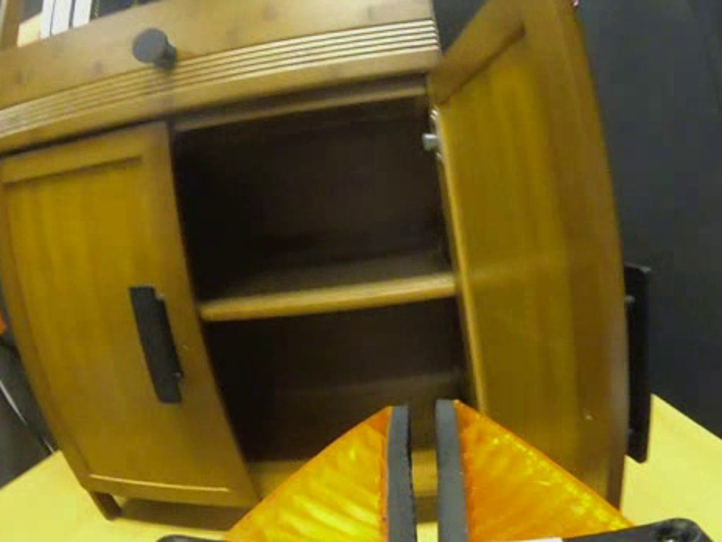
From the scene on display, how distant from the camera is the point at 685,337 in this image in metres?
1.03

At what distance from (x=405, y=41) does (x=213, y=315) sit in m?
0.40

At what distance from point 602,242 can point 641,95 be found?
3.370ft

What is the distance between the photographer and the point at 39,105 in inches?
19.00

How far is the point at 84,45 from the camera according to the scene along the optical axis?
1.560 ft

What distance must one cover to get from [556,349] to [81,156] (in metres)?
0.52

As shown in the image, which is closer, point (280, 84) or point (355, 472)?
point (355, 472)

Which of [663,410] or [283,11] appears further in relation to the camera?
[663,410]

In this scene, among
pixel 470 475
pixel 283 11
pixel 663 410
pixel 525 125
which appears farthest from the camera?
pixel 663 410

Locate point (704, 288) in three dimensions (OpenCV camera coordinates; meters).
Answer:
(0.827, 0.083, 1.012)

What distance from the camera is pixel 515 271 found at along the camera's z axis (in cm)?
35.6

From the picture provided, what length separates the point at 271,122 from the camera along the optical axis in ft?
1.85

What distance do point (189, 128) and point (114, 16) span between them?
0.645ft

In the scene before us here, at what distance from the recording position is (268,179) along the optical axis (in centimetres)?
93.7

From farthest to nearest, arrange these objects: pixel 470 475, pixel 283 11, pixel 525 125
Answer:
1. pixel 283 11
2. pixel 525 125
3. pixel 470 475

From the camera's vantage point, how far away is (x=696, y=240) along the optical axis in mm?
999

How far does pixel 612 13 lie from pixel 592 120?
109.4cm

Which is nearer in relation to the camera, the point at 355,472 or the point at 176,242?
the point at 355,472

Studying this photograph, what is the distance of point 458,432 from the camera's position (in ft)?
0.40

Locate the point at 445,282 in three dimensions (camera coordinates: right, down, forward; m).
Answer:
(0.096, 0.016, 0.563)

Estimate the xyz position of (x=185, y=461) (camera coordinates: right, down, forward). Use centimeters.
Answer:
(-21.5, 27.0, 54.7)

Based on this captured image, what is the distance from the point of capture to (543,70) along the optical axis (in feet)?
0.74

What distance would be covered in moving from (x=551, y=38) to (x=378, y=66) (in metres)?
0.32
